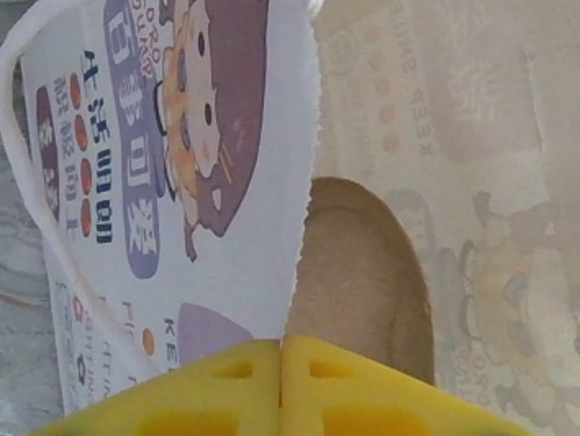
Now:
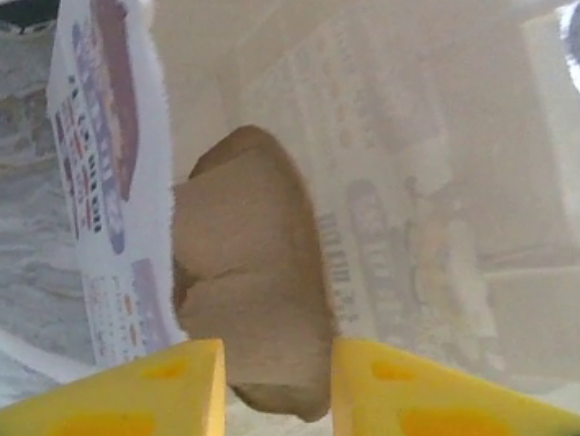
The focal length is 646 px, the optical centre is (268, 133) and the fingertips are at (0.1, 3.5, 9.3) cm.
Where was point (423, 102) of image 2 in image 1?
[517, 108]
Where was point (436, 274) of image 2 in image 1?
[503, 307]
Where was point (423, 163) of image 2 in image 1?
[505, 177]
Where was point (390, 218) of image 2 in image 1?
[441, 237]
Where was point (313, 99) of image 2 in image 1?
[350, 95]
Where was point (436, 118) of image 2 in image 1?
[536, 128]
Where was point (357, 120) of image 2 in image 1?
[412, 123]
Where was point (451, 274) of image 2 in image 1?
[526, 309]
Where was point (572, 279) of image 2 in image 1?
out of view
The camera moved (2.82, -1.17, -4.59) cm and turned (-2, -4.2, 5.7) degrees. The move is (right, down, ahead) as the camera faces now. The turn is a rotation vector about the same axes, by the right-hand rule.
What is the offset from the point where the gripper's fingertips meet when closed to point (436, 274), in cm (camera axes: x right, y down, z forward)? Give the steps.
Same point in image 1: (503, 307)
Lens distortion: small
With the camera's turn undone = (503, 307) rotated by (2, 4.2, -5.7) degrees = (572, 261)
Parallax in x = 572 - 436 = 136 px
Pixels from centre = 572 - 268 = 304 px
Depth = (focal length × move right - pixels from centre × move ahead) / parallax = (646 × 2.82 - 304 × (-4.59)) / 136 = (1821.72 - (-1395.36)) / 136 = 3217.08 / 136 = 23.7 cm
Right of the camera = (x - centre x) × depth / focal length = (436 - 268) × 23.7 / 646 = 6.2 cm
Down from the camera = (y - centre y) × depth / focal length = (274 - 133) × 23.7 / 646 = 5.2 cm
Offset = (right, down, depth) - fingertips = (6.2, 5.2, 23.7) - (0.1, 3.5, 9.3) = (6.1, 1.7, 14.4) cm
Is that point where the fingertips would close? no
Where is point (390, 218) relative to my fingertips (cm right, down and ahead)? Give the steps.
Same point in image 1: (441, 237)
Lens distortion: small
With the camera's turn undone = (441, 237) rotated by (2, 4.2, -5.7) degrees = (500, 196)
Parallax in x = 500 - 390 = 110 px
Pixels from centre = 500 - 268 = 232 px
Depth = (focal length × move right - pixels from centre × move ahead) / parallax = (646 × 2.82 - 232 × (-4.59)) / 110 = (1821.72 - (-1064.88)) / 110 = 2886.6 / 110 = 26.2 cm
Right of the camera = (x - centre x) × depth / focal length = (390 - 268) × 26.2 / 646 = 4.9 cm
Down from the camera = (y - centre y) × depth / focal length = (218 - 133) × 26.2 / 646 = 3.4 cm
Offset = (right, down, depth) - fingertips = (4.9, 3.4, 26.2) - (0.1, 3.5, 9.3) = (4.8, -0.1, 16.9) cm
Is that point where the fingertips would close? no
